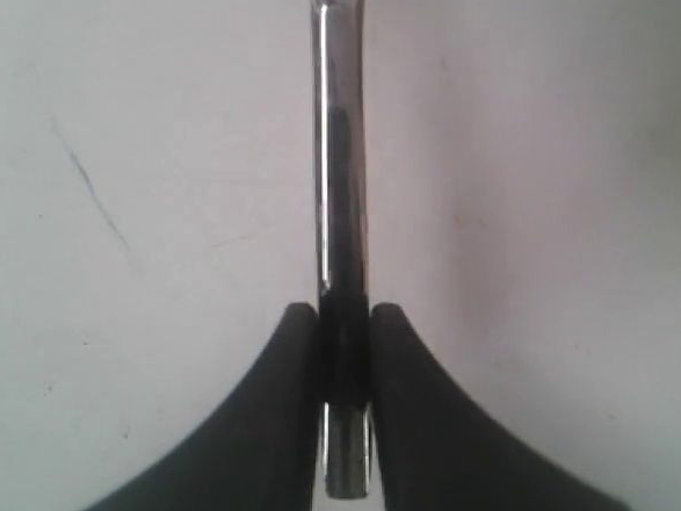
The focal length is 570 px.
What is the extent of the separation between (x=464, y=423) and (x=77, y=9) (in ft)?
0.41

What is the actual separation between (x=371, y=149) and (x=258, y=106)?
3.1 cm

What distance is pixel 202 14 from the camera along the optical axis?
0.13 metres

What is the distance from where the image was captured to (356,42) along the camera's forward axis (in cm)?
11.0

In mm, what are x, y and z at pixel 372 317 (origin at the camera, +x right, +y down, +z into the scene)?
(6, 12, 113)

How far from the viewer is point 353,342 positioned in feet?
0.37

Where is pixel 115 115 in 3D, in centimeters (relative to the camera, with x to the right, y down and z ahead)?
(-5.5, -3.4, 13.9)

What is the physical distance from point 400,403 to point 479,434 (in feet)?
0.04

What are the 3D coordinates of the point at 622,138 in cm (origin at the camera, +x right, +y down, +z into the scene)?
(7.6, -3.1, 15.4)

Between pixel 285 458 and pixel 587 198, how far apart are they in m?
0.12

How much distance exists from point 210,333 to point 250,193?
40 millimetres

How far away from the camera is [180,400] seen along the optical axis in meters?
0.16

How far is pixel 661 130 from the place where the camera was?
0.15 m

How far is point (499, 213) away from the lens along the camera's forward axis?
0.16 metres

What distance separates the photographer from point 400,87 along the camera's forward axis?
143 millimetres

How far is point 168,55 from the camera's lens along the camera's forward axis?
0.446 ft

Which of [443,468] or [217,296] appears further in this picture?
[217,296]

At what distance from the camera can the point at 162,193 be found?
0.14m

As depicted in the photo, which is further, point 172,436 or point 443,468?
point 172,436

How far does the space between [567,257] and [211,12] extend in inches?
4.50

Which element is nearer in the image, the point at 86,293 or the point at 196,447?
the point at 196,447
